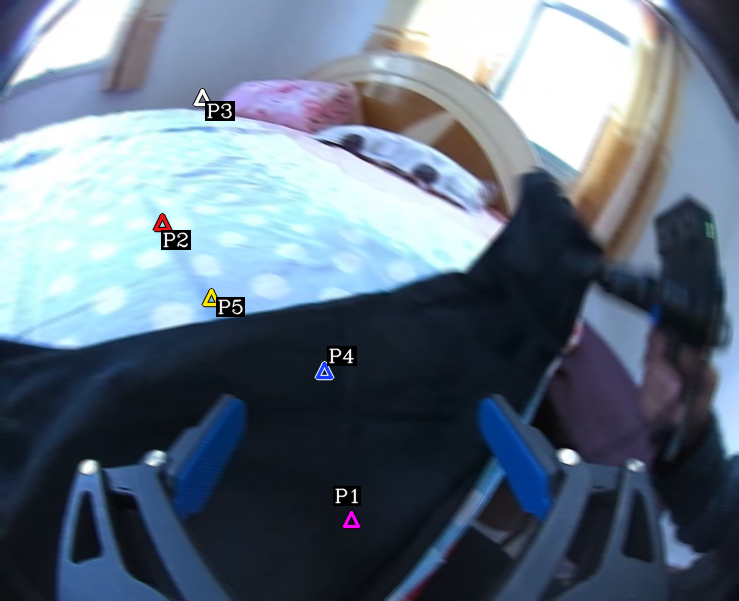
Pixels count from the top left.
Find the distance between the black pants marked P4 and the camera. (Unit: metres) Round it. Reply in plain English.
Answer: 0.17 meters.
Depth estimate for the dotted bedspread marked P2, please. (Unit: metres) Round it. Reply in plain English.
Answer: Looks like 0.22 meters.
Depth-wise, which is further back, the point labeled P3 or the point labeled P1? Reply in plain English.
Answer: Probably the point labeled P3.
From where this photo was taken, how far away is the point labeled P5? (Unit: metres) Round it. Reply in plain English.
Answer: About 0.18 meters.
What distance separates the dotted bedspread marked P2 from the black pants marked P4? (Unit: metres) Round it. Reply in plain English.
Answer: About 0.22 meters, straight-line.
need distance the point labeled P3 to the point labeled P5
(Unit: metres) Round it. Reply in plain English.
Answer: Best guess: 2.27 meters.
